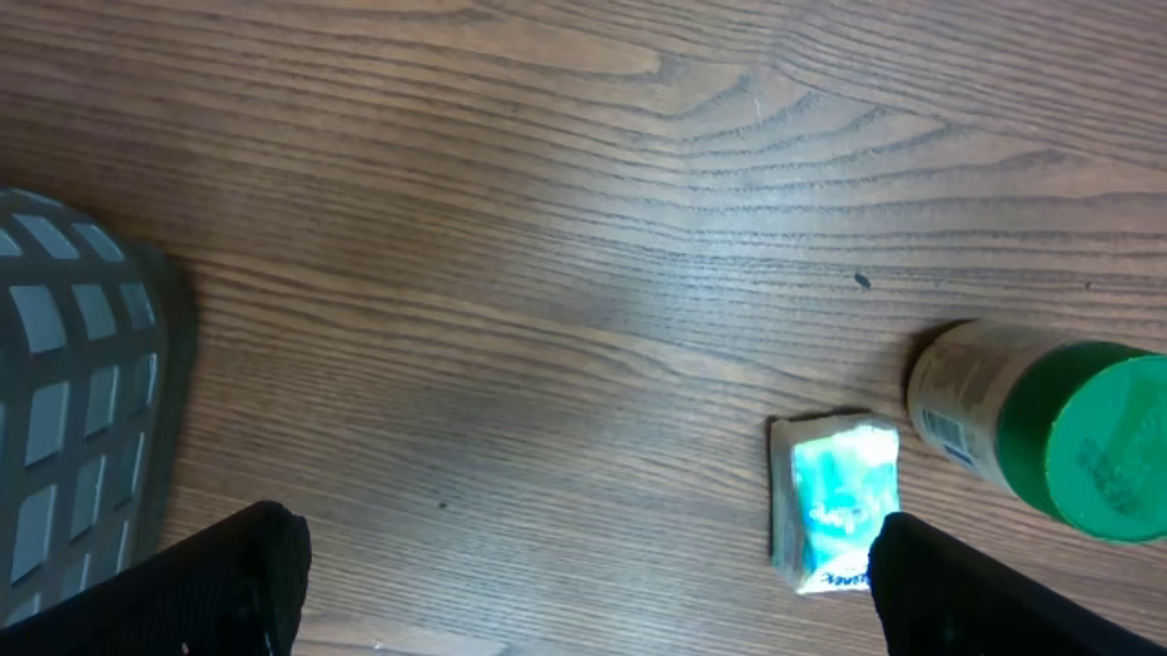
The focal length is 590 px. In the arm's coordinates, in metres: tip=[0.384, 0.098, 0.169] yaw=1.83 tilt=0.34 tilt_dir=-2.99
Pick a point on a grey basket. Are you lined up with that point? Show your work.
Grey basket: pixel (95, 299)
Where the gripper would land: (570, 358)
Offset right in the picture ≈ -0.150 m
Offset up in the picture ≈ 0.031 m
Picture right, in the arm's axes = (cos(yaw), sin(yaw)) = (cos(1.83), sin(1.83)) = (-0.256, 0.967)
Picture up, in the arm's axes = (-sin(yaw), cos(yaw)) = (-0.967, -0.256)
Move = offset right * picture right + offset up * picture up = -0.150 * (-0.256, 0.967) + 0.031 * (-0.967, -0.256) = (0.008, -0.153) m
Goal = tip + move = (0.384, 0.098) + (0.008, -0.153) = (0.392, -0.055) m
Distance to move = sqrt(0.008^2 + (-0.153)^2) = 0.153 m
Lined up (within 0.02 m)? 0.153 >= 0.02, so no
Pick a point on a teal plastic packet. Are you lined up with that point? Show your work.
Teal plastic packet: pixel (832, 454)
Where the gripper would land: (570, 358)
Offset right in the picture ≈ 0.110 m
Offset up in the picture ≈ -0.037 m
Picture right, in the arm's axes = (cos(yaw), sin(yaw)) = (cos(1.83), sin(1.83)) = (-0.256, 0.967)
Picture up, in the arm's axes = (-sin(yaw), cos(yaw)) = (-0.967, -0.256)
Move = offset right * picture right + offset up * picture up = 0.110 * (-0.256, 0.967) + (-0.037) * (-0.967, -0.256) = (0.008, 0.116) m
Goal = tip + move = (0.384, 0.098) + (0.008, 0.116) = (0.392, 0.214) m
Distance to move = sqrt(0.008^2 + 0.116^2) = 0.116 m
Lined up (within 0.02 m)? 0.116 >= 0.02, so no
